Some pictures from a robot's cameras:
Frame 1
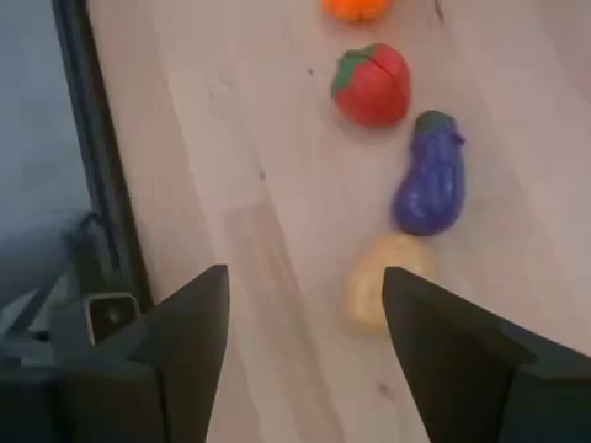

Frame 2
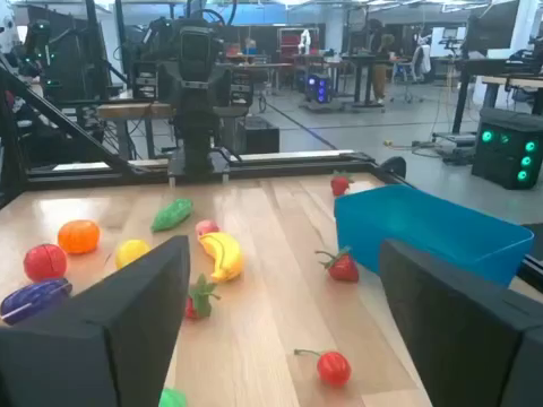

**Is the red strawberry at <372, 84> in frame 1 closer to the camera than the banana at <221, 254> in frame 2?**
Yes

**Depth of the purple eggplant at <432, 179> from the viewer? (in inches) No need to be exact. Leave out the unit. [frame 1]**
8

